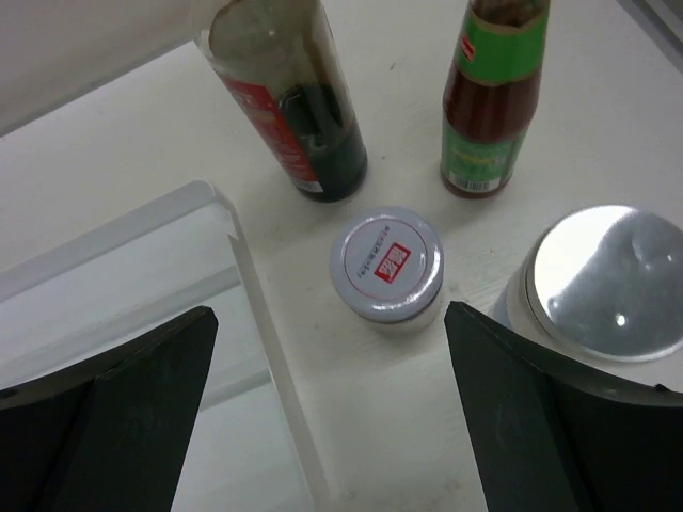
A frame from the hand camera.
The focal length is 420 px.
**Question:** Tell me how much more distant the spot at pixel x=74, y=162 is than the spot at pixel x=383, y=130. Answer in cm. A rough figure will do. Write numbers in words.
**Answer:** six centimetres

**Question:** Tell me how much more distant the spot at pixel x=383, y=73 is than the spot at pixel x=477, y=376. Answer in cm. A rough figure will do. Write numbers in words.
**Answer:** twenty-six centimetres

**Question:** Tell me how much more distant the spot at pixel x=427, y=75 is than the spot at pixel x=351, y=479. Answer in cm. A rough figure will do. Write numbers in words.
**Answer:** eight centimetres

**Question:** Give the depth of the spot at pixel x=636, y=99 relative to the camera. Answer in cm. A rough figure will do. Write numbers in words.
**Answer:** thirty-two centimetres

